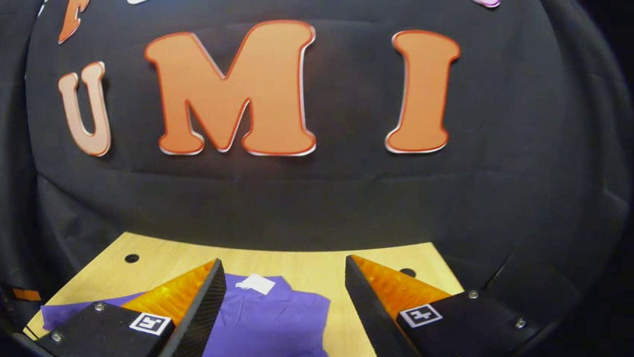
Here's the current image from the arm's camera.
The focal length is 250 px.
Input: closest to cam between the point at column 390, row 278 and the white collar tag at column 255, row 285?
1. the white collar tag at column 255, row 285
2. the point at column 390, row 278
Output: 2.
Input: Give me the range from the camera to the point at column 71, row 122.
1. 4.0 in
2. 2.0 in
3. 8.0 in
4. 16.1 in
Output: 4.
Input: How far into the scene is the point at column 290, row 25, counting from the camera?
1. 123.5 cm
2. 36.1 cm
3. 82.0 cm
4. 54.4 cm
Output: 2.
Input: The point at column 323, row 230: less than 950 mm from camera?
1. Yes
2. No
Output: 1.
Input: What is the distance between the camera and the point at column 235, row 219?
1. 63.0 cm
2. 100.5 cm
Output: 1.
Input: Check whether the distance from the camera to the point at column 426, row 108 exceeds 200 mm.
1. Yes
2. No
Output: 1.
